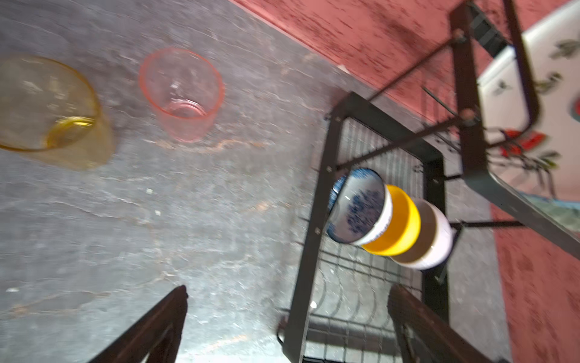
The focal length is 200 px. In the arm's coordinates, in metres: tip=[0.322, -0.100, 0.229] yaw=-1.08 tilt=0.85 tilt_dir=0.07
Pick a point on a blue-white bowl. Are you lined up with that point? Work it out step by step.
Blue-white bowl: pixel (361, 202)
Where the gripper would land if lowered vertically: (218, 263)
Error right in the picture: about 0.224 m
Error up in the picture: about 0.089 m
Picture right, in the arm's axes = (cos(yaw), sin(yaw)) = (cos(-1.08), sin(-1.08)) = (0.471, -0.882)
Picture up, in the arm's axes = (-sin(yaw), cos(yaw)) = (0.882, 0.471)
Move = error right * picture right + error up * picture up = 0.224 * (0.471, -0.882) + 0.089 * (0.882, 0.471) = (0.184, -0.156) m
New position = tip + move = (0.322, -0.100) + (0.184, -0.156) = (0.506, -0.256) m
Length of the move = sqrt(0.184^2 + (-0.156)^2) = 0.241 m
Lined up (within 0.02 m)? 0.241 >= 0.02, so no
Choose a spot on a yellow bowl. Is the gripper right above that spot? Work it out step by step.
Yellow bowl: pixel (397, 240)
Where the gripper would land if lowered vertically: (218, 263)
Error right in the picture: about 0.232 m
Error up in the picture: about 0.028 m
Picture right, in the arm's axes = (cos(yaw), sin(yaw)) = (cos(-1.08), sin(-1.08)) = (0.471, -0.882)
Picture up, in the arm's axes = (-sin(yaw), cos(yaw)) = (0.882, 0.471)
Move = error right * picture right + error up * picture up = 0.232 * (0.471, -0.882) + 0.028 * (0.882, 0.471) = (0.134, -0.191) m
New position = tip + move = (0.322, -0.100) + (0.134, -0.191) = (0.456, -0.291) m
Length of the move = sqrt(0.134^2 + (-0.191)^2) = 0.233 m
Lined up (within 0.02 m)? 0.233 >= 0.02, so no
